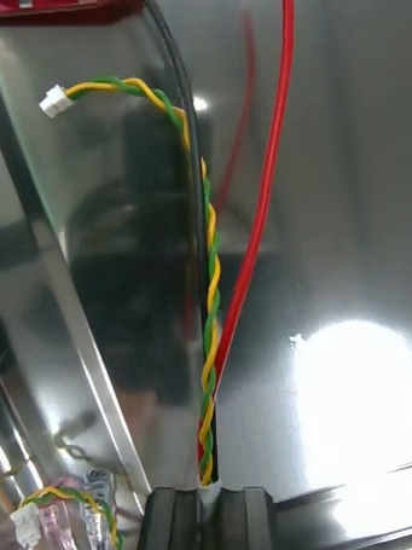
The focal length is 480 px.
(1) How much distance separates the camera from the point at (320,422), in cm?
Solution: 13.4 cm.
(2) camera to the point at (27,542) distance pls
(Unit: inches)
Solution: 5.2 in.
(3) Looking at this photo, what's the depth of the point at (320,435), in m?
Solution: 0.135 m.
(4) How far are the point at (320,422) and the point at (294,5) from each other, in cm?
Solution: 10.6 cm.
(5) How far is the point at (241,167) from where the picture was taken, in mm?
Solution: 113 mm.
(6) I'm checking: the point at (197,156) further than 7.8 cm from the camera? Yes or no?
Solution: Yes.
